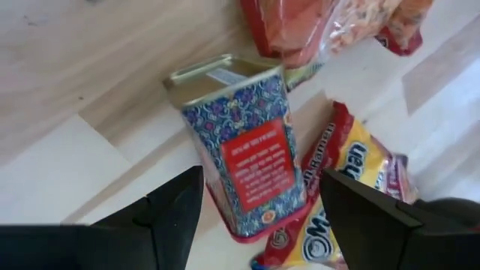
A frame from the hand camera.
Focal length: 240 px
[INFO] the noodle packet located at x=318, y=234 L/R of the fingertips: Right.
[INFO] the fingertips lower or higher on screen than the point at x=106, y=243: Higher.
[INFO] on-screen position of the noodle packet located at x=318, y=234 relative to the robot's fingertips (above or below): Below.
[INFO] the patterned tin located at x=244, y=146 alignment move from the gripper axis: Left by 9 mm, up by 17 mm.
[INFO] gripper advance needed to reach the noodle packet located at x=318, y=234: 45 mm.
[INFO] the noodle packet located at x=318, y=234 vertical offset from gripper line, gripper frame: Down by 74 mm.
